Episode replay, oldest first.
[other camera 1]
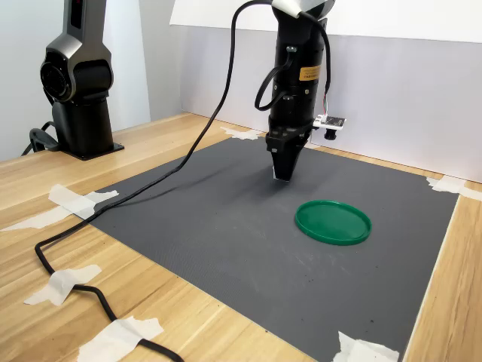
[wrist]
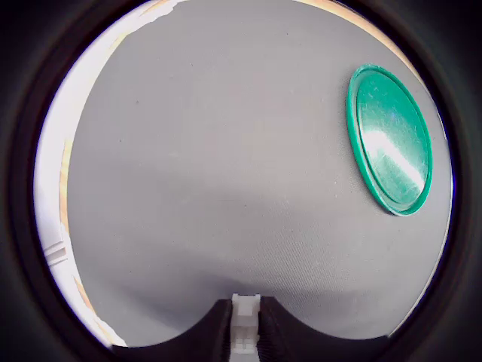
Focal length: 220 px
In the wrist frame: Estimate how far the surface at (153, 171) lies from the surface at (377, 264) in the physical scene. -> 12.2 cm
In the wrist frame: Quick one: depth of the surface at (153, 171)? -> 8.8 cm
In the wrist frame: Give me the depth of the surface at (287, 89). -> 8.1 cm
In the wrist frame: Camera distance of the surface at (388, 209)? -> 7.5 cm
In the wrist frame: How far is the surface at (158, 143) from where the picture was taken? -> 8.7 cm
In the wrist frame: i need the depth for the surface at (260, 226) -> 8.5 cm
